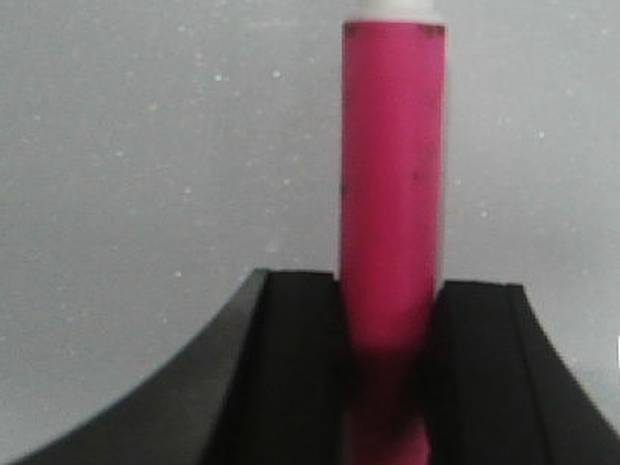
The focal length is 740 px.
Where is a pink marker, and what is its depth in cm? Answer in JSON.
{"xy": [395, 35], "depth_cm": 9.9}
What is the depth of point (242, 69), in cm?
14.4
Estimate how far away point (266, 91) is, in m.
0.145
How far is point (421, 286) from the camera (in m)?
0.109
